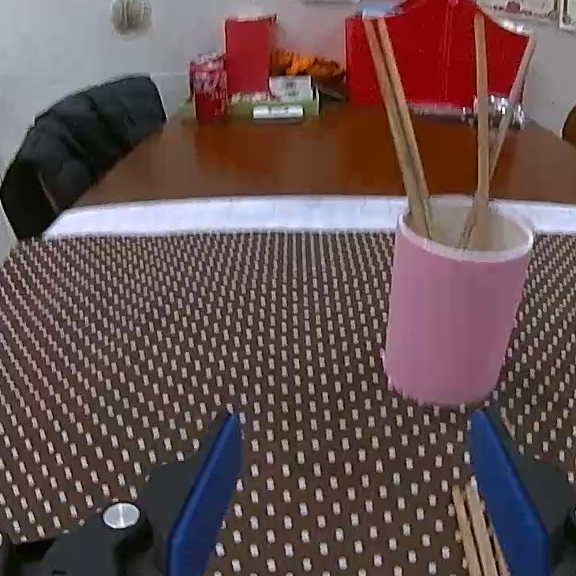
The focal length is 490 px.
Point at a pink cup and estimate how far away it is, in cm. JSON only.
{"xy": [456, 301], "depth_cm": 26.0}
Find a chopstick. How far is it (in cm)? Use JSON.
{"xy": [408, 155], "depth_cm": 29.1}
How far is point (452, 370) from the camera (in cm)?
28.7
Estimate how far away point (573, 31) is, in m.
1.12
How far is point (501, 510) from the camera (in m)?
0.09
